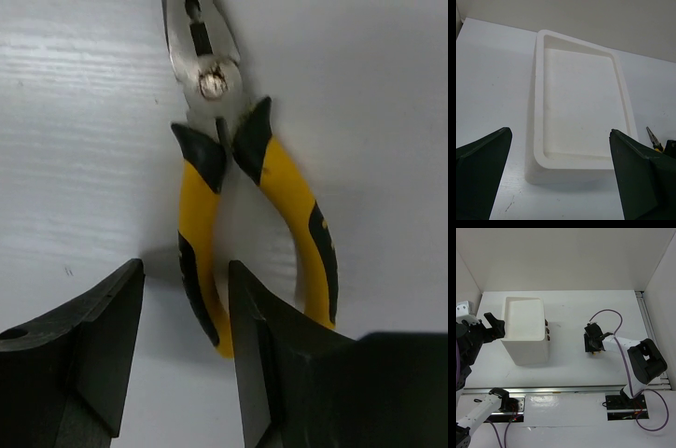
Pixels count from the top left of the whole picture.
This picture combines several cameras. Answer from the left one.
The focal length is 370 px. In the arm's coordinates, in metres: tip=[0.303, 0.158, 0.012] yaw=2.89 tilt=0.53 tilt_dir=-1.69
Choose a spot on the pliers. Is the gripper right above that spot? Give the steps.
Pliers: at (214, 89)
Going straight down, the gripper lands at: (184, 268)
Offset right in the picture ~ 0.012 m
Offset up in the picture ~ 0.069 m
Picture right, in the arm's axes = (cos(yaw), sin(yaw)) = (cos(2.89), sin(2.89)) = (-0.969, 0.249)
Picture up, in the arm's axes = (-sin(yaw), cos(yaw)) = (-0.249, -0.969)
Move = offset right * picture right + offset up * picture up = 0.012 * (-0.969, 0.249) + 0.069 * (-0.249, -0.969) = (-0.029, -0.064) m
New position = tip + move = (0.303, 0.158) + (-0.029, -0.064) = (0.274, 0.094) m
Distance to move = sqrt((-0.029)**2 + (-0.064)**2) = 0.070 m
Lined up (within 0.02 m)? 0.070 >= 0.02, so no
